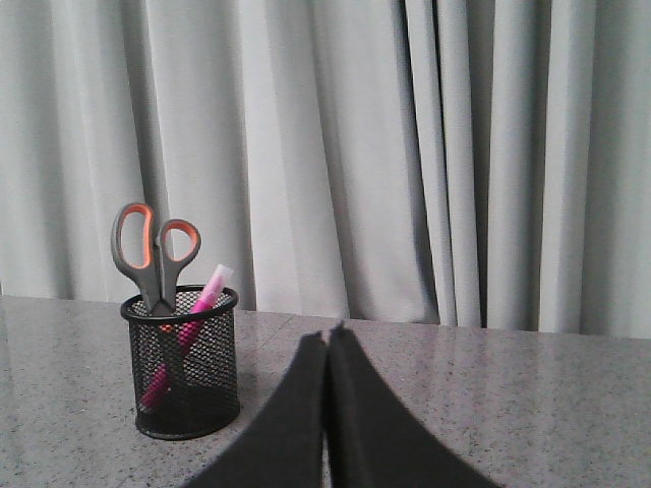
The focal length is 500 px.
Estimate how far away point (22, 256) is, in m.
0.778
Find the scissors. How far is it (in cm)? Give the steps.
Pixel: (155, 277)
Edges: (111, 244), (179, 271)
Apparent span = sqrt((179 - 111)**2 + (271 - 244)**2) = 73 px
Real span ~ 6.0 cm
Distance from the camera = focal length * real span / apparent span = 500 * 6.0 / 73 = 41.1 cm
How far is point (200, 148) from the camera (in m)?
0.671
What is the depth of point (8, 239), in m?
0.781
